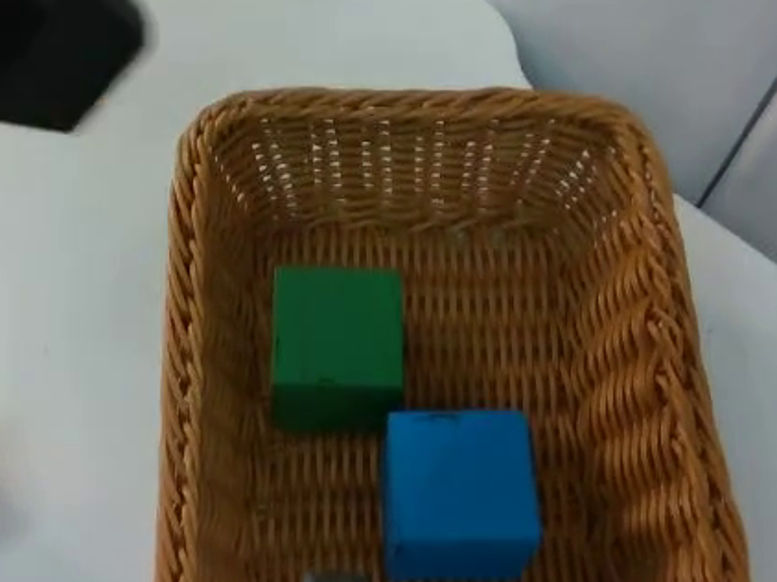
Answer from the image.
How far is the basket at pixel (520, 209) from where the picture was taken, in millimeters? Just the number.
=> 493
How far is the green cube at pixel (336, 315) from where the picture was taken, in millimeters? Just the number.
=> 421
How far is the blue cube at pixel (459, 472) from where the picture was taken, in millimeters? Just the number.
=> 393
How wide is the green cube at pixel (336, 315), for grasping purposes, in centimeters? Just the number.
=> 4.8
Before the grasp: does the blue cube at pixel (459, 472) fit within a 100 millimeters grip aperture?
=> yes
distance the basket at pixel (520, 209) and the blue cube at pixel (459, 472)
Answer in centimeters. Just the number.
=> 15.0
